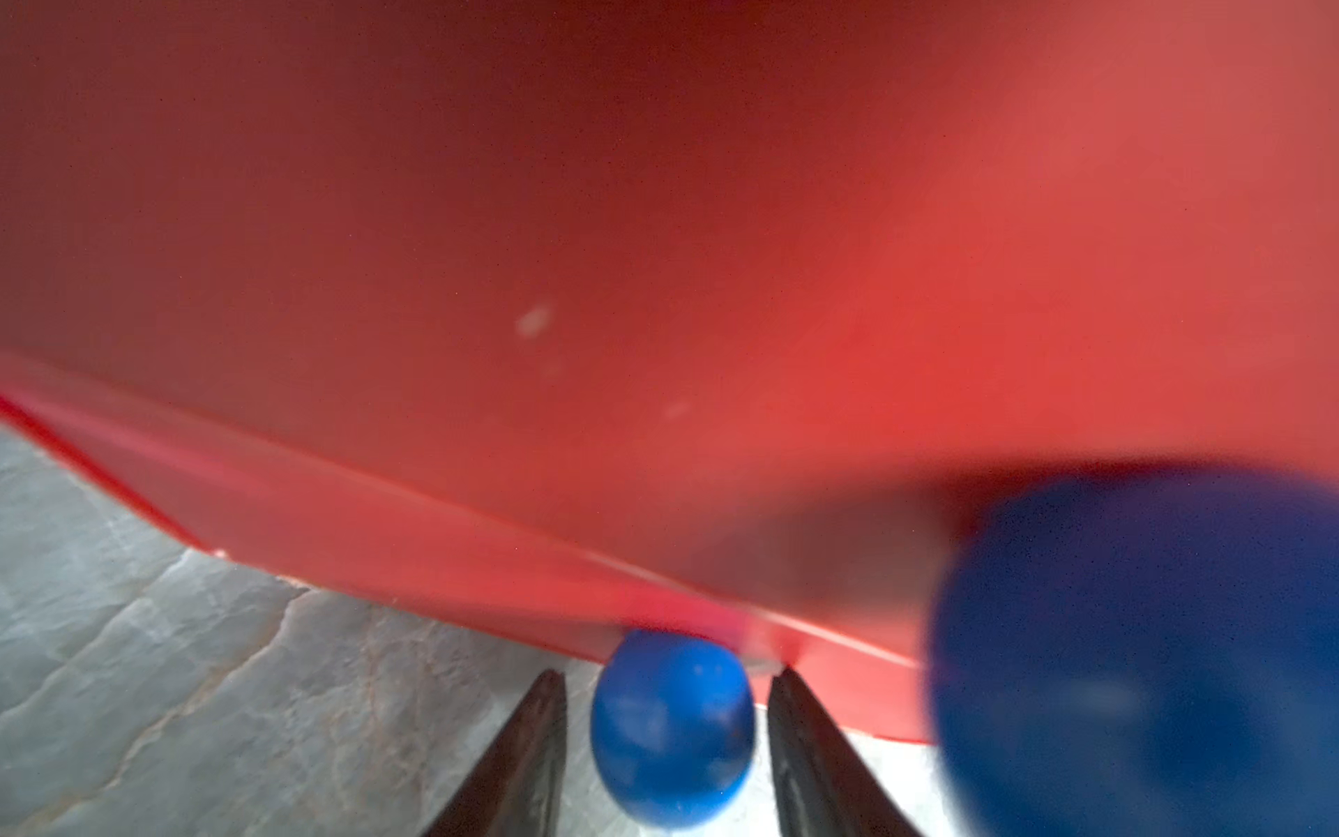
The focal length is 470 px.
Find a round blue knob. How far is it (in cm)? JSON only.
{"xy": [671, 710], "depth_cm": 7.7}
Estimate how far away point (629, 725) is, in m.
0.078
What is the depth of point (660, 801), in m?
0.075
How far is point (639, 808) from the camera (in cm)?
7.7
